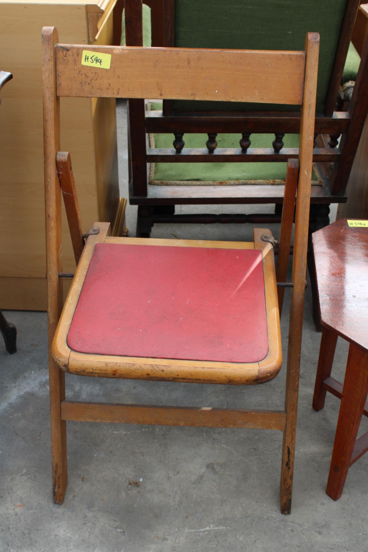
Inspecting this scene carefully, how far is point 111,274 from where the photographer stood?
1.33m

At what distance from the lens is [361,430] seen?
1.65m

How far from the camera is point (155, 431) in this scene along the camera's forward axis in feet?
5.38

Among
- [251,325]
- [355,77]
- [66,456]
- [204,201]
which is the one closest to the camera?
[251,325]

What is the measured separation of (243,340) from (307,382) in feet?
2.46

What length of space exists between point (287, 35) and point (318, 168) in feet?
1.92

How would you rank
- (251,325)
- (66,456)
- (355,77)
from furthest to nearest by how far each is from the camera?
(355,77), (66,456), (251,325)

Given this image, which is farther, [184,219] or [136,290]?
[184,219]

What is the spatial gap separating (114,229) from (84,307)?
1.01 meters

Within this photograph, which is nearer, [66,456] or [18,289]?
[66,456]

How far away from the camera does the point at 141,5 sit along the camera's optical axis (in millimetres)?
1446

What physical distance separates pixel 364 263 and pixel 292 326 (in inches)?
9.5

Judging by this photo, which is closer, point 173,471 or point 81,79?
point 81,79

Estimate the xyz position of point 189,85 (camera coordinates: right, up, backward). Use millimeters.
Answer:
(13, 452, -1292)

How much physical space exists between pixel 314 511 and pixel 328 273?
2.07 ft

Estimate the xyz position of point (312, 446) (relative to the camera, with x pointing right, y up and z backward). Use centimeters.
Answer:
(37, -50, -159)

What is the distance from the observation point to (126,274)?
1.33m

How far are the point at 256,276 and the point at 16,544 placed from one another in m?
0.88

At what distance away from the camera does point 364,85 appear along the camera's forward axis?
5.33ft

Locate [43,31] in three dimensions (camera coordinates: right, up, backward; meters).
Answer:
(-0.32, 0.56, -1.24)

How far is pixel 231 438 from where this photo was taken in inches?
63.8

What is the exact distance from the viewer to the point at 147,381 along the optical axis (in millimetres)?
1803

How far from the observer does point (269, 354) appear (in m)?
1.13
